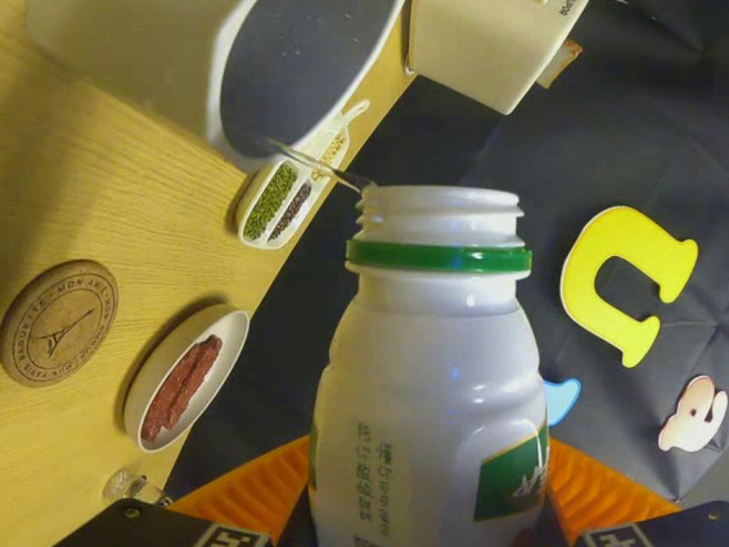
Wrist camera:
[request] Which one is closer up, the white bottle seen at column 426, row 430 or the large white cup seen at column 228, row 25?
[reply] the large white cup
[request] How far away does the cream toaster seen at column 491, row 25 sit from the point where this was shot, in inches?
[reply] 13.4 inches
[request] Would you say the point at column 358, row 71 is behind the point at column 670, row 225, depth-wise, from the camera's view? Yes or no?
[reply] no
[request] How far away does the point at column 433, row 375 sit from the point where this was shot, in inches?
[reply] 3.1 inches
